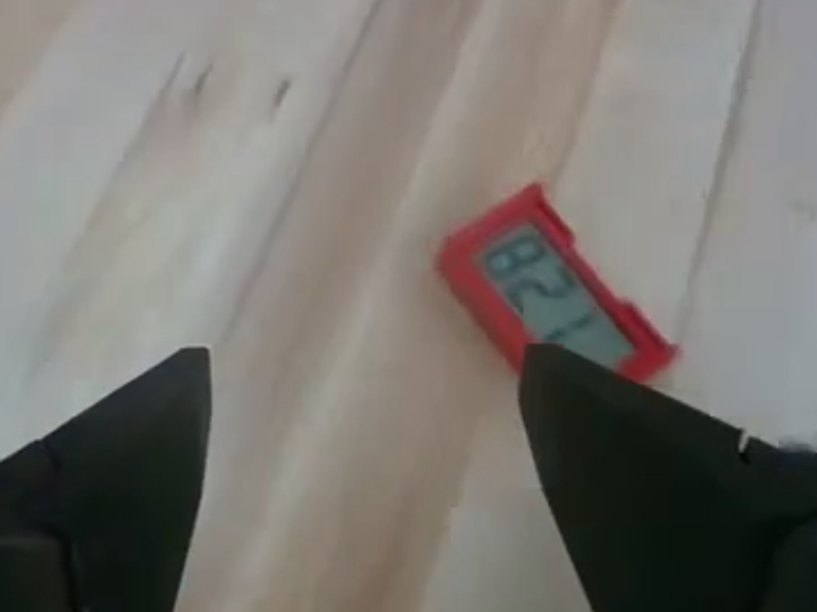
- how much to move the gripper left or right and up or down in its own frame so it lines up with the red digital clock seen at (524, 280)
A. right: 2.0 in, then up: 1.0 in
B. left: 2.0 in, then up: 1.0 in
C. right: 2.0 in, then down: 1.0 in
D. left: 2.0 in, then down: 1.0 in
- C
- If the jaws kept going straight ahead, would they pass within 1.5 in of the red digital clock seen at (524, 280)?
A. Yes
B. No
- B
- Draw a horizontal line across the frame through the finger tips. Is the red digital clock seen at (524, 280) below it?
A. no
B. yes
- A
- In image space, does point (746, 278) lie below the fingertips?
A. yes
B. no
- B
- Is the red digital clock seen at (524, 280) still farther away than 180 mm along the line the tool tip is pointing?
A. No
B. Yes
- A
